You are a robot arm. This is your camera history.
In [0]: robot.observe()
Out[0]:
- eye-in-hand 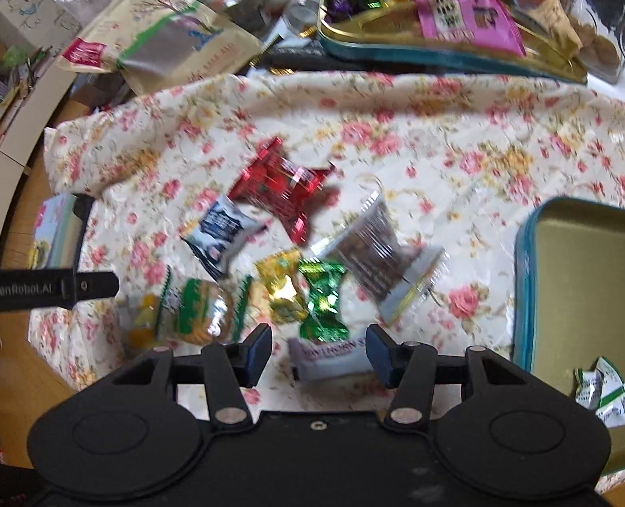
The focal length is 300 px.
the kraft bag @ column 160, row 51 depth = 24.6 cm
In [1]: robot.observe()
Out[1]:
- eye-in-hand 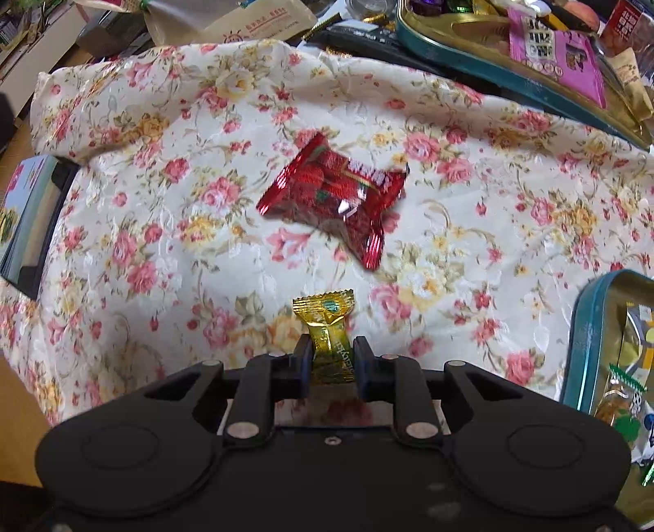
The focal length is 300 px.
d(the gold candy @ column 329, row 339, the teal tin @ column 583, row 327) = 16.8 cm
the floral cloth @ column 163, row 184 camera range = 21.5 cm
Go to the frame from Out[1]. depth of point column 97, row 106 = 18.1 cm
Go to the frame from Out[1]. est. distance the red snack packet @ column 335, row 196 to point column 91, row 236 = 22.4 cm
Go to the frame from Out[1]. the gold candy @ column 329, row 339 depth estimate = 13.6 cm
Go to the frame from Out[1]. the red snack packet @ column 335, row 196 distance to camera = 16.4 cm
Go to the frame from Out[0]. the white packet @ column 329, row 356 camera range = 19.4 cm
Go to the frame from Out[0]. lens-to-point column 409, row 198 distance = 22.2 cm
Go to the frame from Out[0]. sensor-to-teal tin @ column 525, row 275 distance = 16.2 cm
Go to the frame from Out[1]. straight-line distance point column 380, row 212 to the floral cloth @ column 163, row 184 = 17.7 cm
